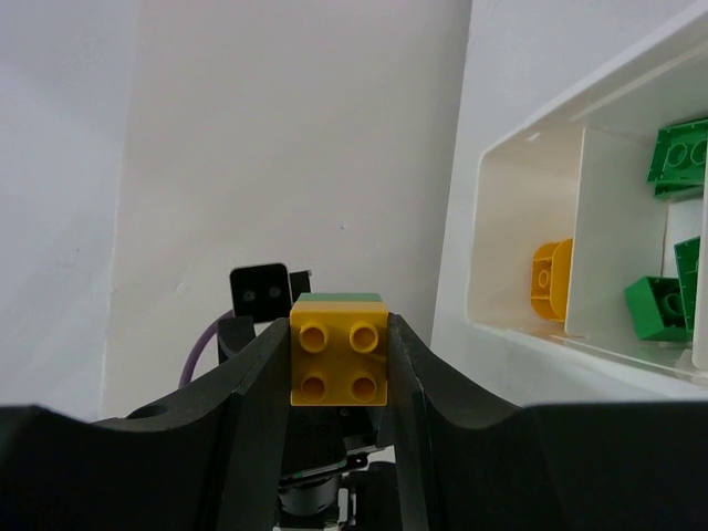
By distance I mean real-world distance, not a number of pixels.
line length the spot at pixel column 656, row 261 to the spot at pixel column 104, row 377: 0.812 m
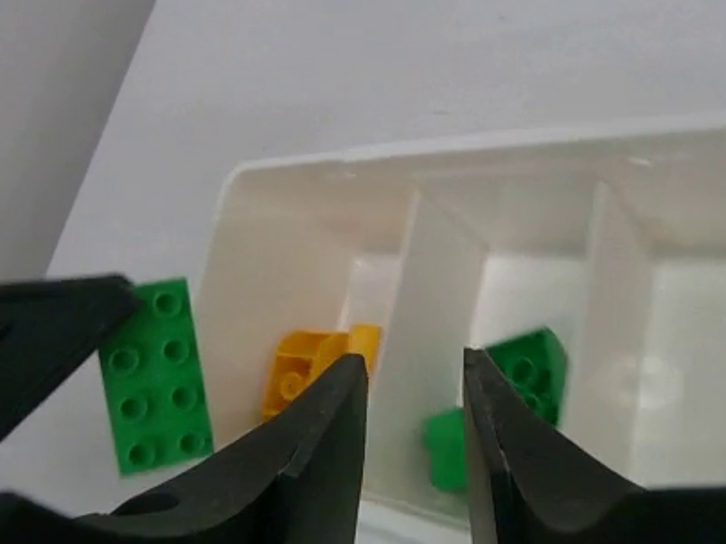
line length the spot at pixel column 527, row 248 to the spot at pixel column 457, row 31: 0.162 m
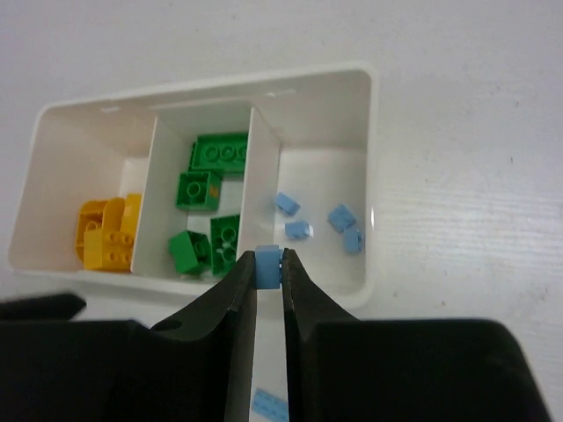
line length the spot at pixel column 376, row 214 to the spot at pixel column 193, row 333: 0.227 m
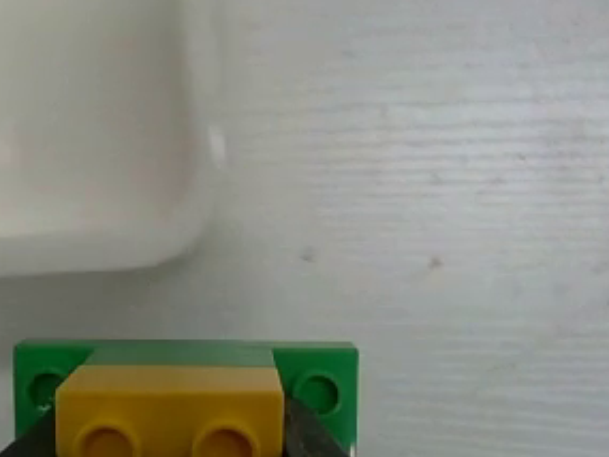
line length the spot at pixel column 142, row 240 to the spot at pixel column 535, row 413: 0.128 m
